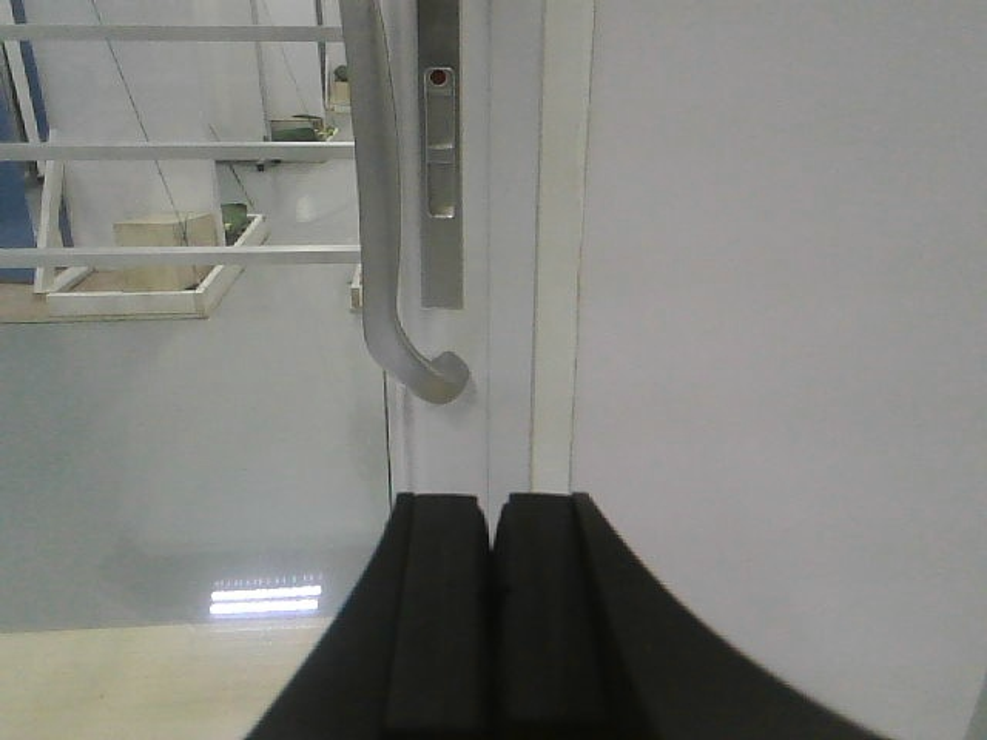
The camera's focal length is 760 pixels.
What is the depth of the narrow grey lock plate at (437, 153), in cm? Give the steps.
Physical span ≈ 2.3 cm
Edges: (421, 154), (459, 153)
Apparent span = sqrt((459 - 421)^2 + (154 - 153)^2) = 38 px
Depth = focal length * physical span / apparent span = 760 * 2.3 / 38 = 46.0 cm
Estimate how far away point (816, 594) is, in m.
0.620
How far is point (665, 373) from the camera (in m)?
0.529
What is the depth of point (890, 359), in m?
0.547
